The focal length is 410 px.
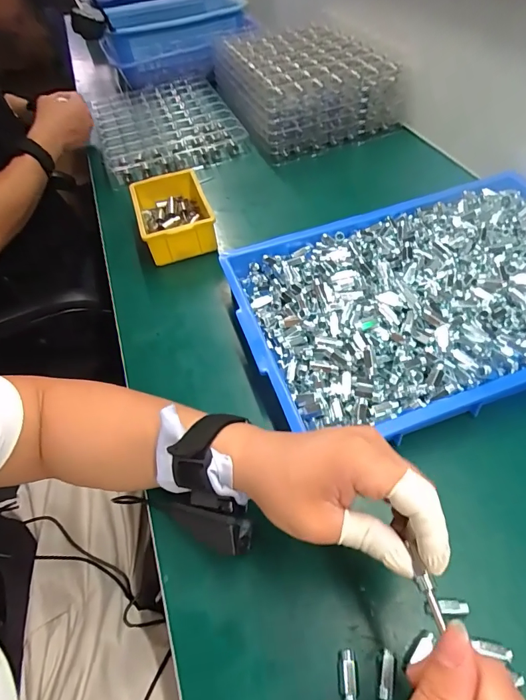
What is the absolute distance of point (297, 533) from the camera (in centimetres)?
25.5

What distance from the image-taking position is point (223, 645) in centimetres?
29.9

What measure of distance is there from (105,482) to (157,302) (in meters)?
0.259

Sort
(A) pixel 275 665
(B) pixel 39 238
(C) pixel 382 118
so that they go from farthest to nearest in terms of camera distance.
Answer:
1. (B) pixel 39 238
2. (C) pixel 382 118
3. (A) pixel 275 665

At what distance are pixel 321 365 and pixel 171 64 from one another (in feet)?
3.008

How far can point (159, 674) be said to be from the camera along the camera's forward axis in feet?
1.216

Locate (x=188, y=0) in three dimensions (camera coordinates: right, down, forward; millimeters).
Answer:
(-192, -902, 1061)

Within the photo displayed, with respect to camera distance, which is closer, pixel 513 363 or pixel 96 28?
pixel 513 363

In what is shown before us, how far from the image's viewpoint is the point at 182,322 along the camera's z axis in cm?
50.7

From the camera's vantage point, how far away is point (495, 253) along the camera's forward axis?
0.445 m

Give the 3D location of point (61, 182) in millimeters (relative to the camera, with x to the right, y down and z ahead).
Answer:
(-524, -438, 1076)

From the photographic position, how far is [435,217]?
20.34 inches

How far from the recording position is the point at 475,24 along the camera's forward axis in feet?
1.965

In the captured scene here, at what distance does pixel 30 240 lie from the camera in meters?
0.925

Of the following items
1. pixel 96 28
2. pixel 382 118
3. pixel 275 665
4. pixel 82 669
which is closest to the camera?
pixel 275 665

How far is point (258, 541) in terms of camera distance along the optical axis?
0.337m

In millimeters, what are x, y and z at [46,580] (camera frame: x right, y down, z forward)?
(-228, 244, 435)

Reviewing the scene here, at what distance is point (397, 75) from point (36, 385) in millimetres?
735

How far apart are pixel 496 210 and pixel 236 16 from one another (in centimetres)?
80.0

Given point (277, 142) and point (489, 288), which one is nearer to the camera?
point (489, 288)

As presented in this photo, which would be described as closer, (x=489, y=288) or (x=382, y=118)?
(x=489, y=288)

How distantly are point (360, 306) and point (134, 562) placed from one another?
1.386 ft

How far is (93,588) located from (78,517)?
84 millimetres
